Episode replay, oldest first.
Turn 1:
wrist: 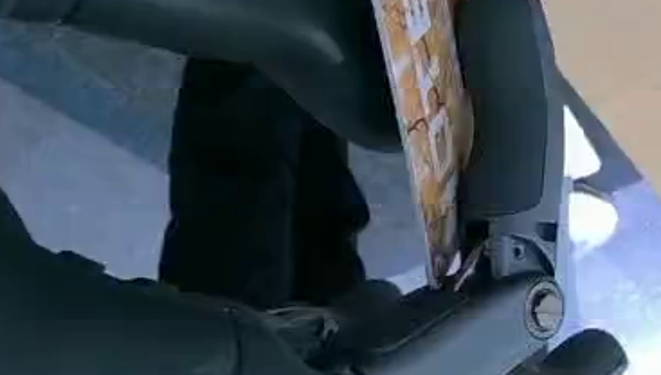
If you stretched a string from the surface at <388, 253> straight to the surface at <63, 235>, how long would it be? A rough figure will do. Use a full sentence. A string stretched from the surface at <388, 253> to the surface at <63, 235> would measure 68 cm.
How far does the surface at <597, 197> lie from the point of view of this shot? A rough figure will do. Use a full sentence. The picture puts the surface at <597, 197> at a depth of 168 cm.
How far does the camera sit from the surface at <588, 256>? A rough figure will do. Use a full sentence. The estimated depth of the surface at <588, 256> from the camera is 194 cm.
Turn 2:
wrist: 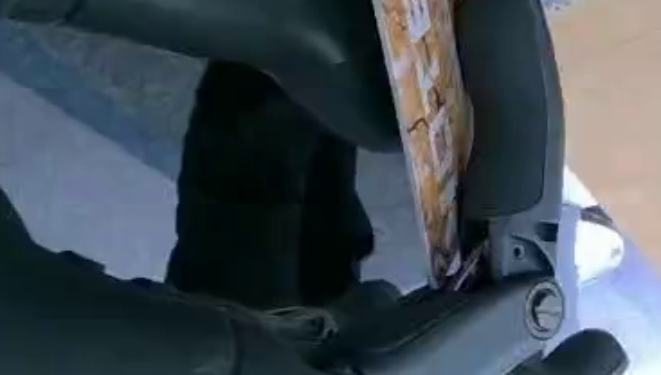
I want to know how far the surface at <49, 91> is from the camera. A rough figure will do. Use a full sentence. Along the camera's viewing axis, the surface at <49, 91> is 141 cm out.
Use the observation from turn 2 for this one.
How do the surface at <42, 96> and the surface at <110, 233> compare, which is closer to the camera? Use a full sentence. Of the surface at <42, 96> and the surface at <110, 233>, nearest the camera position is the surface at <42, 96>.
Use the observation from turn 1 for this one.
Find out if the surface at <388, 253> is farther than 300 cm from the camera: nope
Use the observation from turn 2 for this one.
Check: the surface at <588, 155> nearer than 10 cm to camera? nope
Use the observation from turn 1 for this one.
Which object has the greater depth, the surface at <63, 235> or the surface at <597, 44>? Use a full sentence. Between the surface at <63, 235> and the surface at <597, 44>, the object deeper in the scene is the surface at <63, 235>.
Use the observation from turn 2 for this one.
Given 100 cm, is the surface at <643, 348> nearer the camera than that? nope
